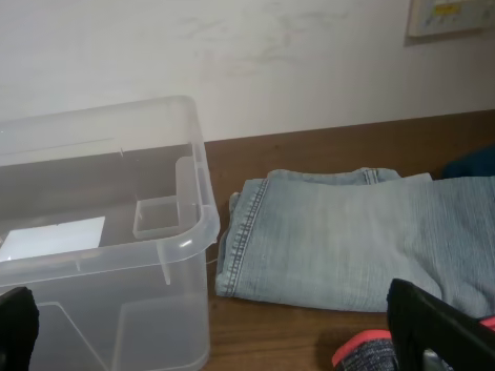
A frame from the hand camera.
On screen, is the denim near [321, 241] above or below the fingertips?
Above
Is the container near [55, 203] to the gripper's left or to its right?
left
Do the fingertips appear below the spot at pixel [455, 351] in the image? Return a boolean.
False
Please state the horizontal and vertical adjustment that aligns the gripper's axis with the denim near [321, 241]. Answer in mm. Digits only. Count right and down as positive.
[110, 107]
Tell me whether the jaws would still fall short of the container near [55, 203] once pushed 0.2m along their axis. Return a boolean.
True
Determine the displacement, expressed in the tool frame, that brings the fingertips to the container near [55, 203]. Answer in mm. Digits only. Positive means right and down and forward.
[-198, 151, 338]
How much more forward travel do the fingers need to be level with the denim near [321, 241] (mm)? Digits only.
186
